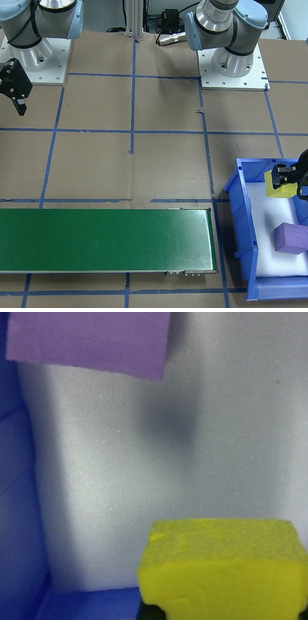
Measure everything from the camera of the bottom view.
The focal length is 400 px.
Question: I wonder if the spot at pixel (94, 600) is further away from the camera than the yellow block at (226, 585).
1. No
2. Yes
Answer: 2

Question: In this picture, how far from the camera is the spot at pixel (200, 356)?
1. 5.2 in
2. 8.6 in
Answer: 2

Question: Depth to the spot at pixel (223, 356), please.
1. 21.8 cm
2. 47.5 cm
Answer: 1

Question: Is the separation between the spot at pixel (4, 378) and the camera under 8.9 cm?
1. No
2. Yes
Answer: 1

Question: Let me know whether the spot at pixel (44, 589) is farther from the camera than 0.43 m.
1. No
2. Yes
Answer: 1

